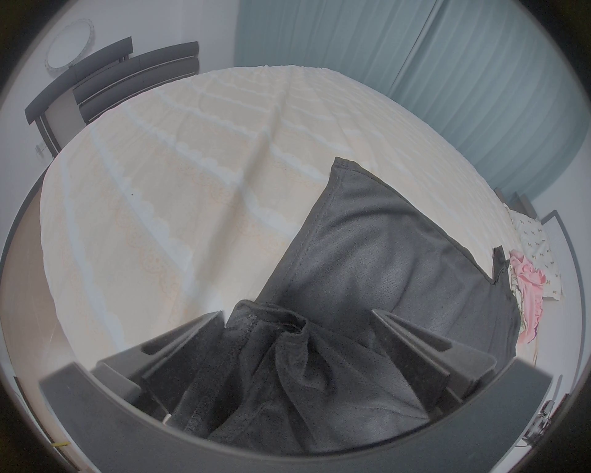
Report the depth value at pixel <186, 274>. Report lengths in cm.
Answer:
~9.5cm.
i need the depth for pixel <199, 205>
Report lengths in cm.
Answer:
~12.0cm.
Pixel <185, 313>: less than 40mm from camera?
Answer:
No.
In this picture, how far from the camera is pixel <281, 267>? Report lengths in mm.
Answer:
~111mm.
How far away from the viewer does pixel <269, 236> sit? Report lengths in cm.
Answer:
~12.0cm.
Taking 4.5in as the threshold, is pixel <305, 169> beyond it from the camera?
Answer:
Yes.
